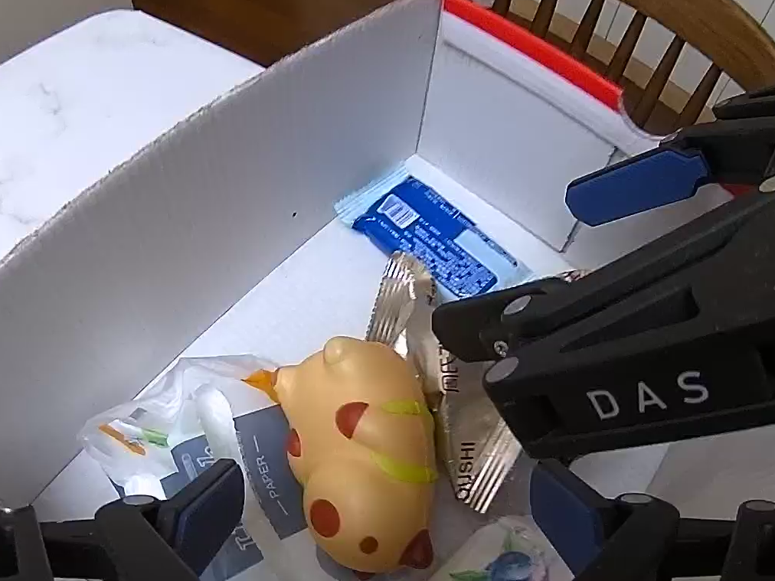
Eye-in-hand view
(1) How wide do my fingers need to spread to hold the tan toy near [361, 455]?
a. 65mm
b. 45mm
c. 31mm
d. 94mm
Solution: b. 45mm
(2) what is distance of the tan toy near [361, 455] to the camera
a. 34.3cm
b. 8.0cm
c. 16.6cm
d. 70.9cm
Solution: c. 16.6cm
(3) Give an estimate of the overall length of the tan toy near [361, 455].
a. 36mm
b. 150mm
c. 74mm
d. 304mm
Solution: c. 74mm
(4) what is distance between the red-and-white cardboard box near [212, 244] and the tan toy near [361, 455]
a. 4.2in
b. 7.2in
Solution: a. 4.2in
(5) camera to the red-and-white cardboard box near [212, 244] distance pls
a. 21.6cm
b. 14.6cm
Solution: a. 21.6cm
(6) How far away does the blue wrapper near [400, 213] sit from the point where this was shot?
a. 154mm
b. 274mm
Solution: b. 274mm
